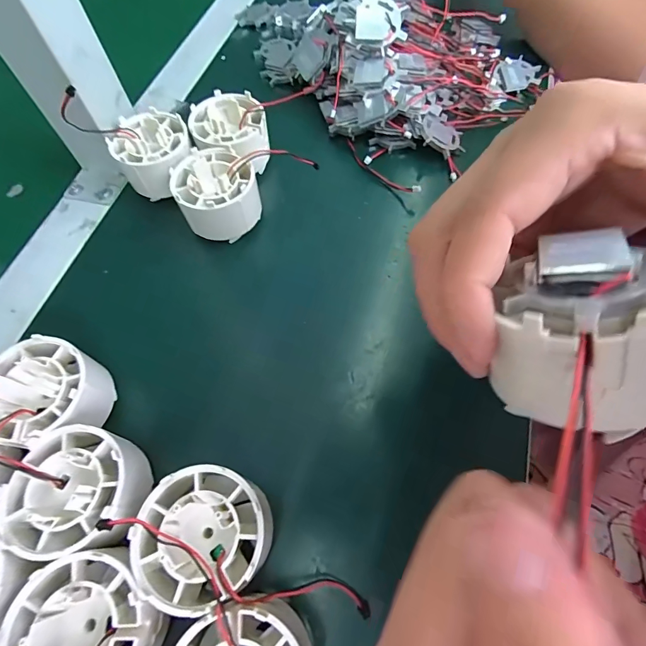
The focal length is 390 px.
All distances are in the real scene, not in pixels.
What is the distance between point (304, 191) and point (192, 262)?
0.10m

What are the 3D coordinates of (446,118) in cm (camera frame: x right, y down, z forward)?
(9.3, -15.4, 29.2)

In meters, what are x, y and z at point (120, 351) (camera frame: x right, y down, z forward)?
(-0.129, 0.018, 0.246)

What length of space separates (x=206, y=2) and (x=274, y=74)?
1.73m

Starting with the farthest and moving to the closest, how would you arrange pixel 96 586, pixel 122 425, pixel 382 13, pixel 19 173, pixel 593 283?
pixel 19 173, pixel 382 13, pixel 122 425, pixel 96 586, pixel 593 283

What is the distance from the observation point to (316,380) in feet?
0.99

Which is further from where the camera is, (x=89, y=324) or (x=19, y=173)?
(x=19, y=173)

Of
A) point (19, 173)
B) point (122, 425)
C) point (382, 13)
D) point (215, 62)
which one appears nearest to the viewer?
point (122, 425)

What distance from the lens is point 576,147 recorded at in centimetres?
10.1

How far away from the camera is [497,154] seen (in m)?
0.11

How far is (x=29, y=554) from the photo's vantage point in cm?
15.1

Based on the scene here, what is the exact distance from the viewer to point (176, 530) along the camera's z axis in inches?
6.40

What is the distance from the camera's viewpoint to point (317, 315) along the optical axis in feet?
1.03

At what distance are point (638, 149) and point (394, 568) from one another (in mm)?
226

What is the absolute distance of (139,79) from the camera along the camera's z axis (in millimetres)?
1822

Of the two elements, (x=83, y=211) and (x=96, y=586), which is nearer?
(x=96, y=586)

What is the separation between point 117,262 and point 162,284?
0.03 metres

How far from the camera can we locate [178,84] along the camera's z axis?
0.34 m

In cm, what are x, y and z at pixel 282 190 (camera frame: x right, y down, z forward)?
(-3.1, -10.1, 29.8)

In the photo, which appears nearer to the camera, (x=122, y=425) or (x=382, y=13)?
(x=122, y=425)

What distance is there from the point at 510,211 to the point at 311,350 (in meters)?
0.22

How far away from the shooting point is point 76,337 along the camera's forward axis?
0.23m

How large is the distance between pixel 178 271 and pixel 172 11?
1.89m
